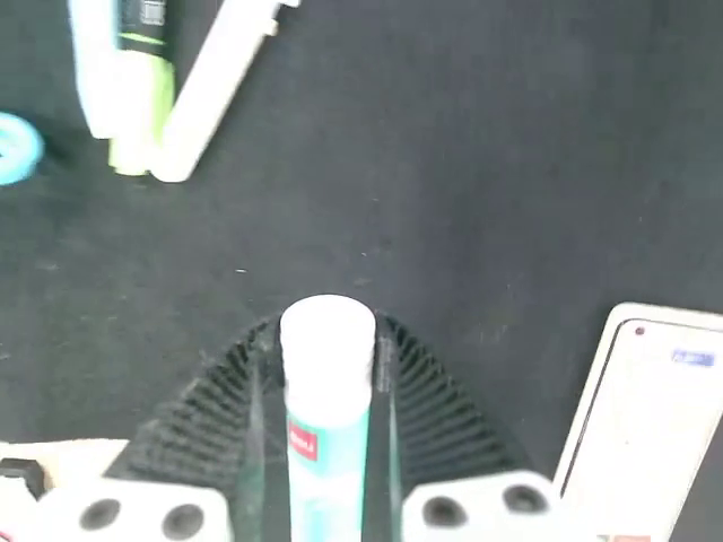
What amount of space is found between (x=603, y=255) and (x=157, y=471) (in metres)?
0.210

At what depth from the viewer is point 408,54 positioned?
0.196m

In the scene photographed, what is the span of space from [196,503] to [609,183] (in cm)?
21.1

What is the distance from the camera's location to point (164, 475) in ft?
0.266

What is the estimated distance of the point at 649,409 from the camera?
25.6cm

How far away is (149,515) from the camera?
0.237 ft

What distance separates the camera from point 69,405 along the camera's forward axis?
0.686ft

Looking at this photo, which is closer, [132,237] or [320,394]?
[320,394]

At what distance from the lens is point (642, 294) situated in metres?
0.240

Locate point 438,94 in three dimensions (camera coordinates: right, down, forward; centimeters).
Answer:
(3.3, -6.7, 20.2)

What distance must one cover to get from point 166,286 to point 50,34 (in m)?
0.096

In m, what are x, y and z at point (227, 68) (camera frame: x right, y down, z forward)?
(-0.044, -0.068, 0.179)

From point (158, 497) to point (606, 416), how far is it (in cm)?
23.7

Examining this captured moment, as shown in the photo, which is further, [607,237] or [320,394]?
[607,237]

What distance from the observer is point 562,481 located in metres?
0.260

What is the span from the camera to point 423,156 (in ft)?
0.681

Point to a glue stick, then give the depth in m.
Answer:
[325,408], 0.123 m

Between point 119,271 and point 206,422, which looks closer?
point 206,422
